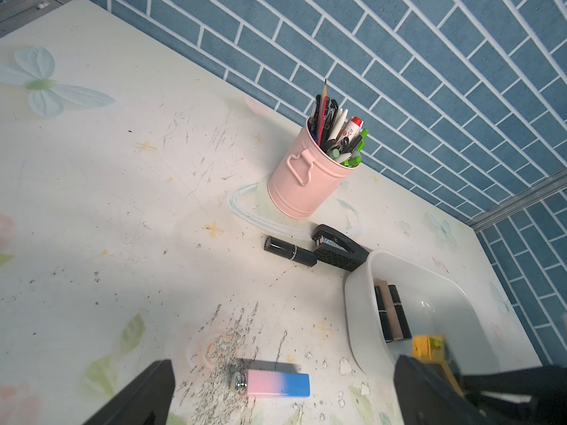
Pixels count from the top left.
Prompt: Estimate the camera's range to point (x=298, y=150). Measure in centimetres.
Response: 32.4 cm

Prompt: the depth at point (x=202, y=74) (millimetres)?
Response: 467 mm

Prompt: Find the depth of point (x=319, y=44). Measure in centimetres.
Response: 47.8 cm

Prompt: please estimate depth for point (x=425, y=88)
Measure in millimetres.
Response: 524 mm

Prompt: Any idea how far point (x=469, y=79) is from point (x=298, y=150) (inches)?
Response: 17.5 in

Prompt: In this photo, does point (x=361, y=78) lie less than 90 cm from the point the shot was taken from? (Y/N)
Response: Y

